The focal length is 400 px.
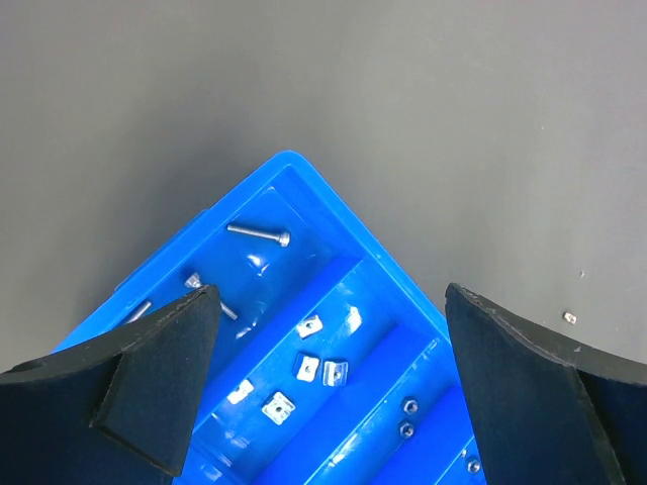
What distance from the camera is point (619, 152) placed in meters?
0.426

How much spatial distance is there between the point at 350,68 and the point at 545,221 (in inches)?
9.70

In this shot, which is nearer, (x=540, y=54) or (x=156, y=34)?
(x=156, y=34)

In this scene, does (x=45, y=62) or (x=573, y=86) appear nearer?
(x=45, y=62)

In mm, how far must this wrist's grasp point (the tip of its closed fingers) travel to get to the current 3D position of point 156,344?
68

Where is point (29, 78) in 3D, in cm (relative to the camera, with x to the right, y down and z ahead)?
(-20.8, -11.5, 27.2)

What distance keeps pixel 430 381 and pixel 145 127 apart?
31.7 centimetres

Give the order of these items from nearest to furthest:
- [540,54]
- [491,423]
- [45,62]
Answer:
[491,423] → [45,62] → [540,54]

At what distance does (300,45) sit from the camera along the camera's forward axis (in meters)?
0.326

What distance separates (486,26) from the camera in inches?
14.87

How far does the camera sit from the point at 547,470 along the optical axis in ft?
0.258

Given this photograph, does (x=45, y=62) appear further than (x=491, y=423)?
Yes

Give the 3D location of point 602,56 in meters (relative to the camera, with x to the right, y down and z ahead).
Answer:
(0.294, -0.201, 0.420)

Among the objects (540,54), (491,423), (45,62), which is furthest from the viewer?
(540,54)

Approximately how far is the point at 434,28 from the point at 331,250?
0.750 feet

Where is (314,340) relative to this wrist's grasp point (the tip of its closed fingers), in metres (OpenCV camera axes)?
(-0.012, 0.060, 0.174)

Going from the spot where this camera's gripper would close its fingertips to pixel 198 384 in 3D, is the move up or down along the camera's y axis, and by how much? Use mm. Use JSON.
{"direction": "down", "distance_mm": 26}

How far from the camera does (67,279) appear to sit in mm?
278

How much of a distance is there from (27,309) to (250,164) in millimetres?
188

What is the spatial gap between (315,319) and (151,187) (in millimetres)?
162

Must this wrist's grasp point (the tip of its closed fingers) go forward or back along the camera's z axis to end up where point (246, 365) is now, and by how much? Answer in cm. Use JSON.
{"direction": "forward", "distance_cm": 12.2}

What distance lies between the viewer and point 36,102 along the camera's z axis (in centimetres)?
27.3

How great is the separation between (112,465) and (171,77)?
0.287 m

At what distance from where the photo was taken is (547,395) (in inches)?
3.05

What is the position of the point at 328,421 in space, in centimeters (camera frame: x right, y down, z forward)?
(-0.1, 14.1, 31.1)

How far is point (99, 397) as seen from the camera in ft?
0.244

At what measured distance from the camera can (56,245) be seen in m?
0.276
